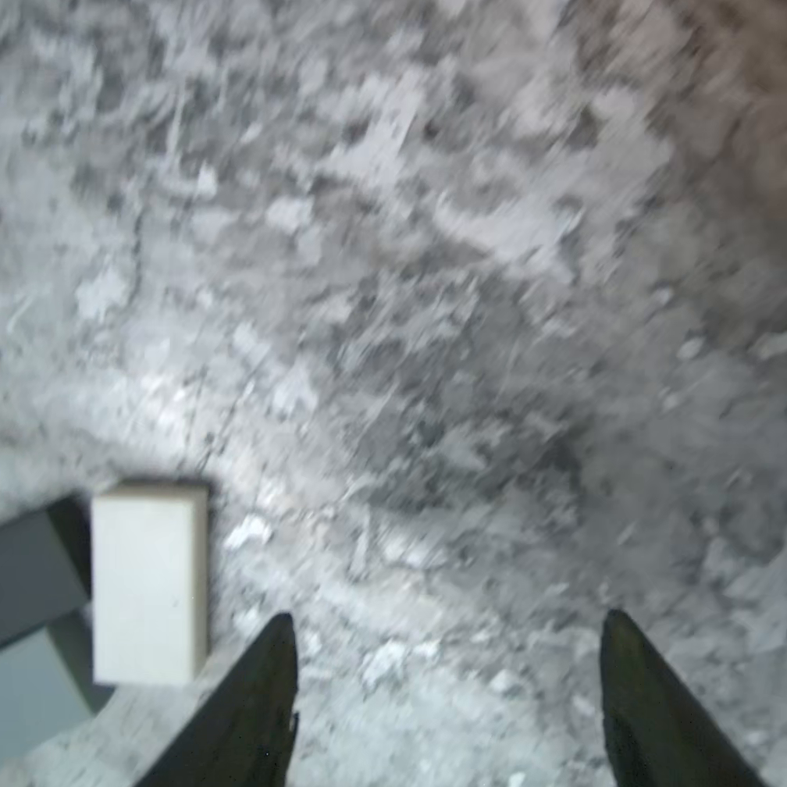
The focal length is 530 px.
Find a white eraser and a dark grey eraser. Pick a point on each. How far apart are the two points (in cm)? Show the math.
White eraser: pixel (149, 524), depth ~ 13.0 cm
Dark grey eraser: pixel (3, 582), depth ~ 13.1 cm
Gap across the image ~ 4.0 cm
Depth gap = 13.1 - 13.0 = 0.1 cm
Total distance = sqrt(gap across the image**2 + depth gap**2) = sqrt(4.0**2 + 0.1**2) = 4.0 cm
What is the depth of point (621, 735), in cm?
8.6
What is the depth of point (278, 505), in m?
0.139
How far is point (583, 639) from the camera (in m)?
0.142
